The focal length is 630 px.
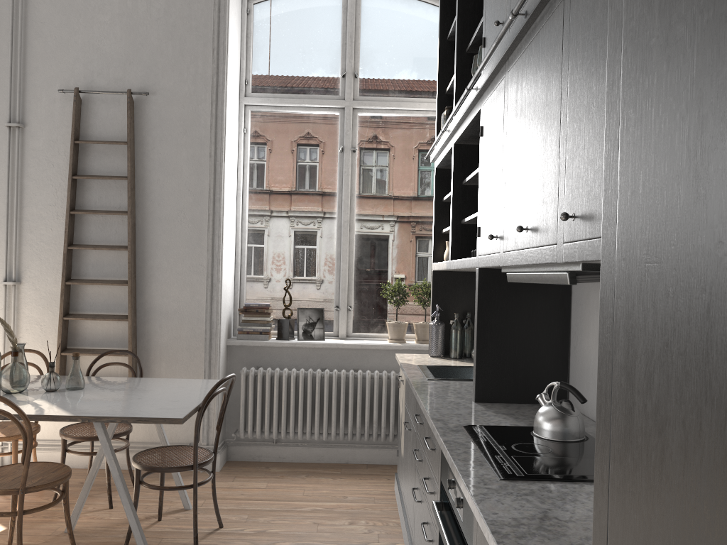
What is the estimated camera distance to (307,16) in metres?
5.18

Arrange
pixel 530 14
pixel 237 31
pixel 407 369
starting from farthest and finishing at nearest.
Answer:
1. pixel 237 31
2. pixel 407 369
3. pixel 530 14

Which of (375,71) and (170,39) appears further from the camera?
(375,71)

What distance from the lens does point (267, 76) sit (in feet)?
17.0

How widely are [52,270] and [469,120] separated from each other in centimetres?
332

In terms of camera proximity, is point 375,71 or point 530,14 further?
point 375,71

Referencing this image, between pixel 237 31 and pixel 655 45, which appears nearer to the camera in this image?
pixel 655 45

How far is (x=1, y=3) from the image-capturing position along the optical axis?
4640 millimetres

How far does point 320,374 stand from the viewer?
4792 millimetres

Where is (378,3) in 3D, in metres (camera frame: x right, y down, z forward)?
(0.13, -2.26, 5.18)

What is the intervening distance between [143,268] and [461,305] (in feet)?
7.68

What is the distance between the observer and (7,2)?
4.64 meters

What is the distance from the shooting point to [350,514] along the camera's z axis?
12.8 ft

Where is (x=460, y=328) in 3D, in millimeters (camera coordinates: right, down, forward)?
(636, 330, 4133)

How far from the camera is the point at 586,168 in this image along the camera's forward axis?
1.46m

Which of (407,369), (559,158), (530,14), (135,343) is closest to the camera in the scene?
(559,158)

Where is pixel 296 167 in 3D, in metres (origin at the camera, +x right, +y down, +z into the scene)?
(-0.55, -0.91, 5.18)

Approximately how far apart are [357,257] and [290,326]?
0.79 meters

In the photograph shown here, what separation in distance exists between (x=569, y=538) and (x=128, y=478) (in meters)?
3.87

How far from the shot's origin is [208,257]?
4632mm

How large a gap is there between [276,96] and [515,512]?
4.36 m

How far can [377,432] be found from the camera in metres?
4.79

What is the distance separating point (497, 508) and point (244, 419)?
3.61 m
